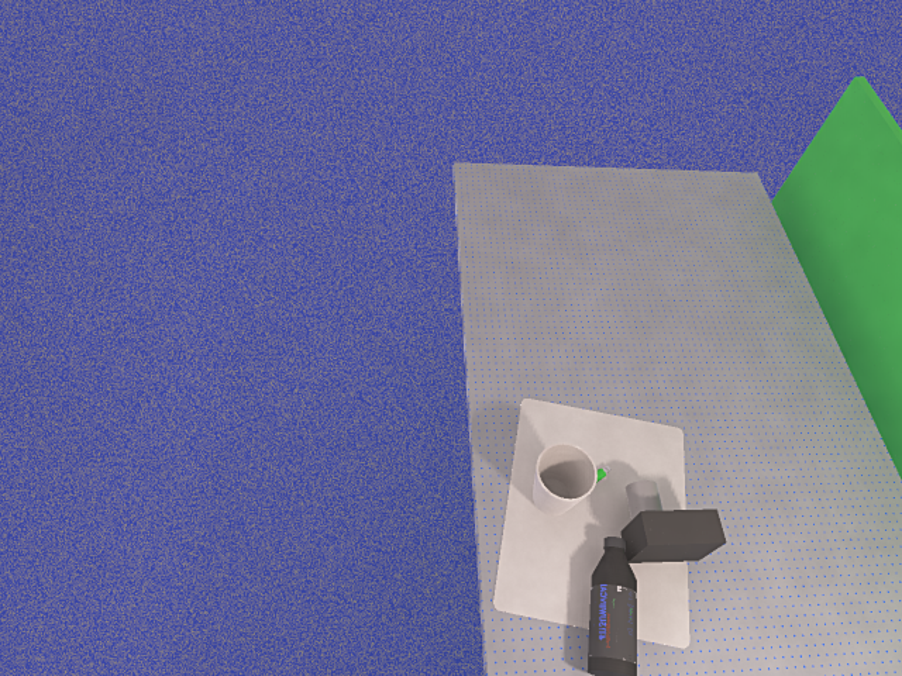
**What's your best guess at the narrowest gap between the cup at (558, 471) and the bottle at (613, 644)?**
Around 6 centimeters

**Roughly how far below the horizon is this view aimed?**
Around 56 deg

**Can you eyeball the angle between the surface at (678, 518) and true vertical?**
Around 90 deg

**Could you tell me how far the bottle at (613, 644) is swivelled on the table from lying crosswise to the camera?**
Around 80 deg

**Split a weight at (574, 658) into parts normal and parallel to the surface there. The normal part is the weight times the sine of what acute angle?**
Around 90 deg

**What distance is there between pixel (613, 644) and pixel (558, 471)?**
Around 24 centimeters

